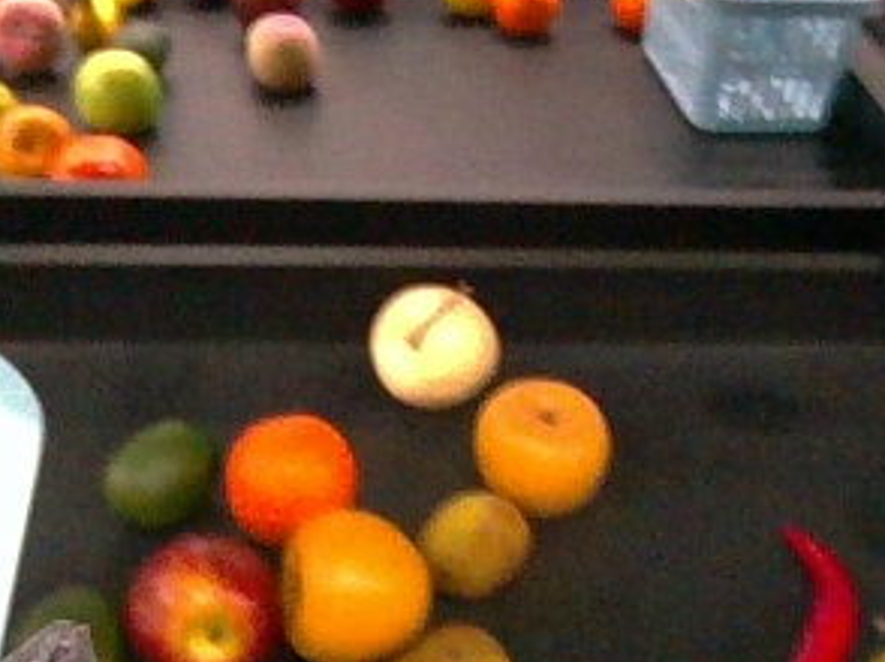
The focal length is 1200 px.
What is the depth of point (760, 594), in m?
0.74
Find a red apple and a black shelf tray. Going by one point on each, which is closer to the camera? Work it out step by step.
Red apple: at (200, 609), depth ≈ 62.5 cm
Black shelf tray: at (717, 482), depth ≈ 83.0 cm
Comparison: 62.5 < 83.0
Closer to the camera: red apple
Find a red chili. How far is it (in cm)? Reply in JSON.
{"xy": [814, 624], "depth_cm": 69.4}
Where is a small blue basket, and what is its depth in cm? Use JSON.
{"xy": [754, 10], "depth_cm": 131.3}
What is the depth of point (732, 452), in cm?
85.7
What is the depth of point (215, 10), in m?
1.66
